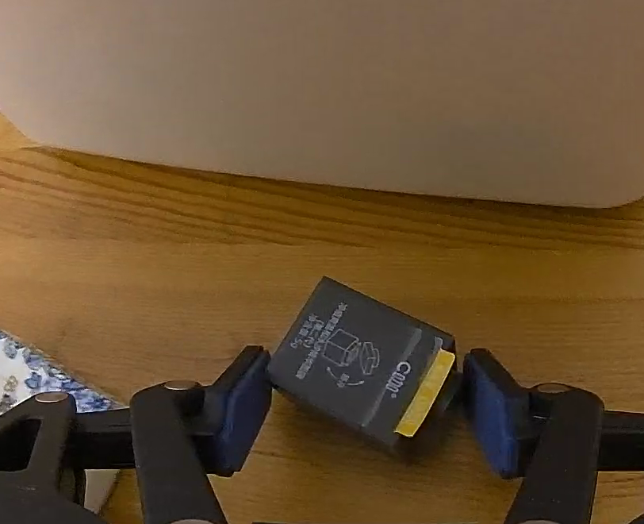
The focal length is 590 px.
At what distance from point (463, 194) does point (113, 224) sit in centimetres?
13.2

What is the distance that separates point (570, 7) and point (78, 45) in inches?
4.94

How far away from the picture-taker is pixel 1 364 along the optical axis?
6.89 inches

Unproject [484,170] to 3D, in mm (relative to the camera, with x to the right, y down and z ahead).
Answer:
(46, -26, 161)

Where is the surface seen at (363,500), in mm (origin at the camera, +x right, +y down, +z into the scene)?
(11, 66, 155)

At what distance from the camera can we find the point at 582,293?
6.57 inches

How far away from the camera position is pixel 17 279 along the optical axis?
220 millimetres

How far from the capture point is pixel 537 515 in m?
0.062

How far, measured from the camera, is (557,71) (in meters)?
0.114

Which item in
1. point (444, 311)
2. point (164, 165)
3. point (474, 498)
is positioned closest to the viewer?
point (474, 498)

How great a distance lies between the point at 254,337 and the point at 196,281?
31mm

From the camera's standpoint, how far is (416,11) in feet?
0.353

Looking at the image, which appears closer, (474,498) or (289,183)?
(474,498)

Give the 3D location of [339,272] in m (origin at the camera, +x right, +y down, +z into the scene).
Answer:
(0.005, 0.003, 0.190)

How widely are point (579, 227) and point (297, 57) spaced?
10.6 cm

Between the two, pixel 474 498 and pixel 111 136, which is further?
pixel 111 136

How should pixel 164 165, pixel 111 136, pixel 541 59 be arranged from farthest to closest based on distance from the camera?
pixel 164 165 → pixel 111 136 → pixel 541 59

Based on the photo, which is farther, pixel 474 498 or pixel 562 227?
pixel 562 227

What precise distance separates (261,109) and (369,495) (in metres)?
0.109

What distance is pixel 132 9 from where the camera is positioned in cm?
12.7

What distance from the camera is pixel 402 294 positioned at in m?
0.181

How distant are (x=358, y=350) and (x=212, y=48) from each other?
79mm

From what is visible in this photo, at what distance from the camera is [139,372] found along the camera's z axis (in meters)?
0.189
